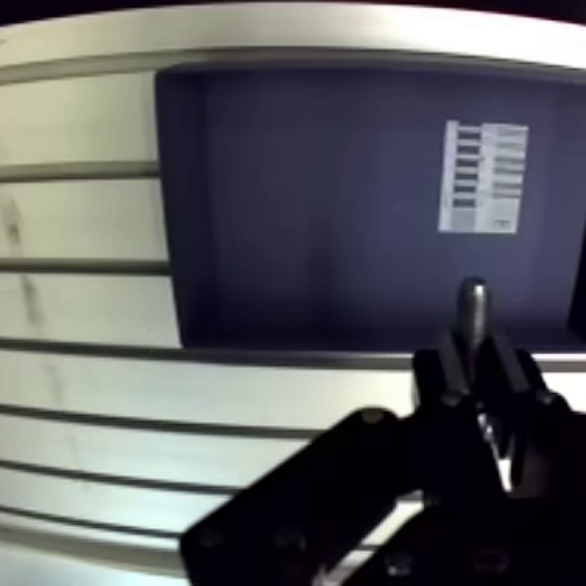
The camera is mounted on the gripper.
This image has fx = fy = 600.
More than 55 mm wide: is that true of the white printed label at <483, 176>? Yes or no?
No.
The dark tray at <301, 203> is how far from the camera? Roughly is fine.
Roughly 259 mm.
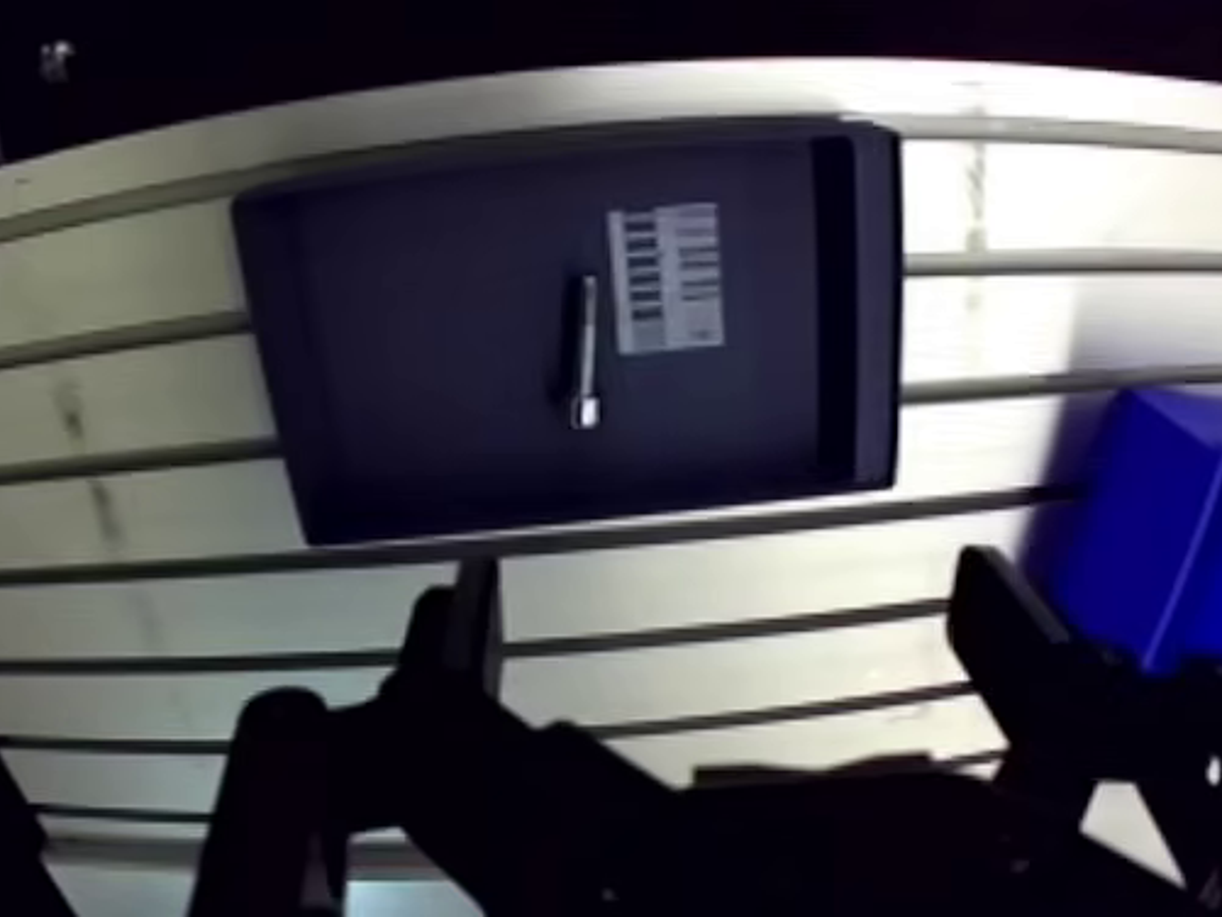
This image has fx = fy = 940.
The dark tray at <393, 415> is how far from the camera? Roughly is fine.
Roughly 327 mm.
